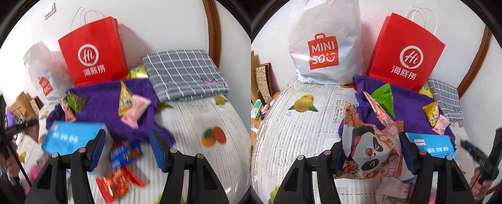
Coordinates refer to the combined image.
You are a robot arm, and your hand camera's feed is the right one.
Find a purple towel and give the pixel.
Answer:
[409, 106]

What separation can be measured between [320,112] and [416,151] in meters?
0.21

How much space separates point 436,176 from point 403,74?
33.8 centimetres

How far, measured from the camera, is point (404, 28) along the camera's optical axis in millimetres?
196

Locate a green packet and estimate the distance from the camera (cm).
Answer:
(384, 98), 24.7 cm

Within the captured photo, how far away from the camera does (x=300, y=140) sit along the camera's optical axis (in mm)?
142

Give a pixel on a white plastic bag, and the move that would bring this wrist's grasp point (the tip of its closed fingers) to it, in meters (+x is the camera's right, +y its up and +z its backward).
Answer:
[323,46], offset (-0.133, 0.195, -0.055)

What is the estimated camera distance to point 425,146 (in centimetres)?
15.4

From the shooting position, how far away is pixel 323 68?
0.733ft

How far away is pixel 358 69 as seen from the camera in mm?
283

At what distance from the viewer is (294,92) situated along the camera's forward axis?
210 millimetres

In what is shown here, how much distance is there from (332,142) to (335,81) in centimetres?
19.4

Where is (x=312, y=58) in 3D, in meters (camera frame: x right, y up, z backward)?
(-0.171, 0.141, -0.198)

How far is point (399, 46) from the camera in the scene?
241 millimetres

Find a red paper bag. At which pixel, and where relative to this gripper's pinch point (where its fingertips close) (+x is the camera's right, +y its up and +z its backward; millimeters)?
[406,53], offset (99, 211, -127)

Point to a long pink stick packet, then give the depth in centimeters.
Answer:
(378, 113), 23.7 centimeters

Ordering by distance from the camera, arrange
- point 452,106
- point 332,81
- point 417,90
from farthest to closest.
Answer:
point 452,106 > point 417,90 > point 332,81

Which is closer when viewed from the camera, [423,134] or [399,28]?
[423,134]

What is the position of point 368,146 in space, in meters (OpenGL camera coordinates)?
(-0.005, -0.031, -0.077)

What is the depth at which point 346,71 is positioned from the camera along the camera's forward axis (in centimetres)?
25.7

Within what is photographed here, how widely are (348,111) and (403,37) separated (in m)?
0.27

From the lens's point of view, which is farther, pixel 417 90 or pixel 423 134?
pixel 417 90

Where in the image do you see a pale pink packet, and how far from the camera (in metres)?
[440, 123], 0.285 metres
